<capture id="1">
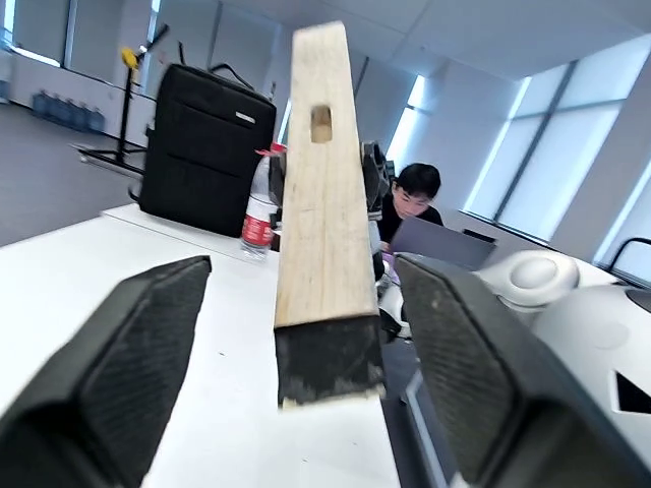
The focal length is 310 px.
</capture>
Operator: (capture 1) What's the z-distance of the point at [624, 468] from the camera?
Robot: roughly 0.038 m
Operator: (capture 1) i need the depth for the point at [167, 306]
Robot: roughly 0.073 m
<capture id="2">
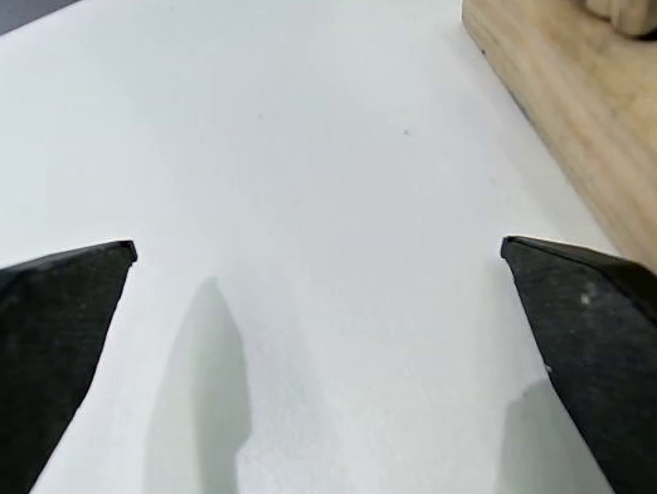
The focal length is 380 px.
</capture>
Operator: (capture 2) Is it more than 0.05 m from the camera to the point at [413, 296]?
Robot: yes
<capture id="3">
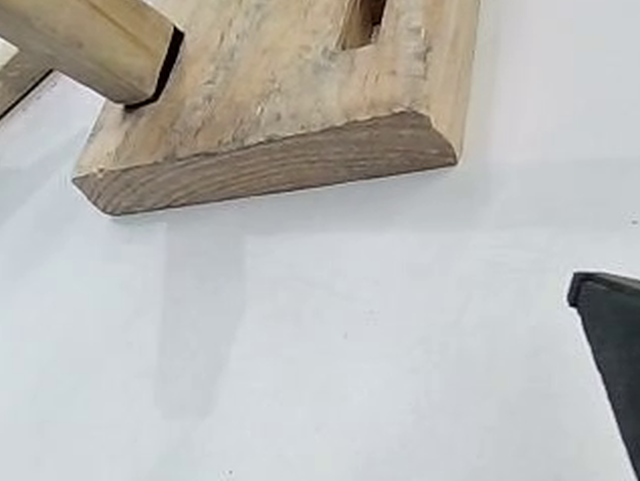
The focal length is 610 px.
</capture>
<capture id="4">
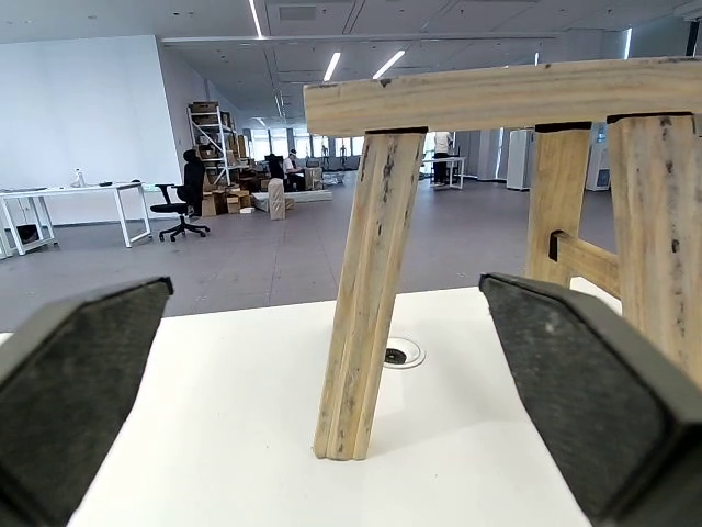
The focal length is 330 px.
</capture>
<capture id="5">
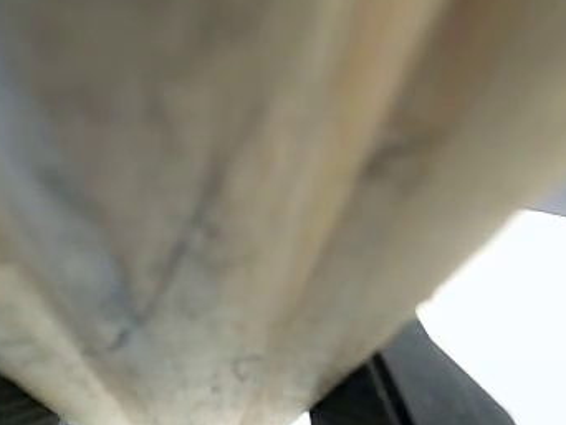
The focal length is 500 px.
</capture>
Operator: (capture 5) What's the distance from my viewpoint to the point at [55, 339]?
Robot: roughly 0.058 m
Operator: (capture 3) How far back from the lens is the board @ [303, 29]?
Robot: roughly 0.196 m
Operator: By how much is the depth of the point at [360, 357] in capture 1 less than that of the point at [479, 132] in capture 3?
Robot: 0.063 m
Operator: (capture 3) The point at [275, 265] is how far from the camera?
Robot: roughly 0.179 m
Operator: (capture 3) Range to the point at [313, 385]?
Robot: roughly 0.152 m
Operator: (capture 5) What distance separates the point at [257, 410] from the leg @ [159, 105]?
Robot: roughly 0.054 m
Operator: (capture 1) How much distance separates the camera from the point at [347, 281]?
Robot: roughly 0.117 m
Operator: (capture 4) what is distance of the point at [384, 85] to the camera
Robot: roughly 0.168 m
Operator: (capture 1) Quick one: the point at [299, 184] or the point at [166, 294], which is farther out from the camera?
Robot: the point at [299, 184]
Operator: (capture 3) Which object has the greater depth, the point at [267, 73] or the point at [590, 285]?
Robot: the point at [267, 73]
